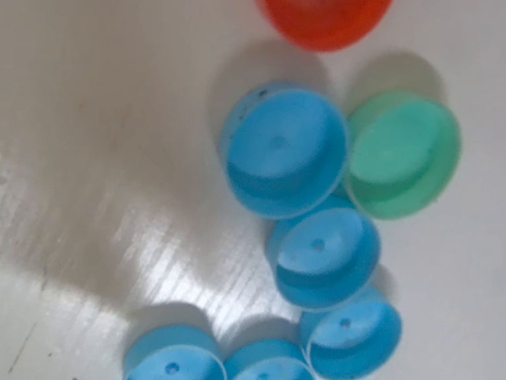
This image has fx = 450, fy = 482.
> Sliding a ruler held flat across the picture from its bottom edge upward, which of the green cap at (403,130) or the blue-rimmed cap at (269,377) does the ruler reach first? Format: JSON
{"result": "the blue-rimmed cap"}
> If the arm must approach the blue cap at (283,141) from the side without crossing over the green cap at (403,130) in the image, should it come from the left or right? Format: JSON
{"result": "left"}
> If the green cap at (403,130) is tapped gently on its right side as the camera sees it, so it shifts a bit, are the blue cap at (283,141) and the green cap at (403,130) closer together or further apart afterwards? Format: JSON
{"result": "closer together"}
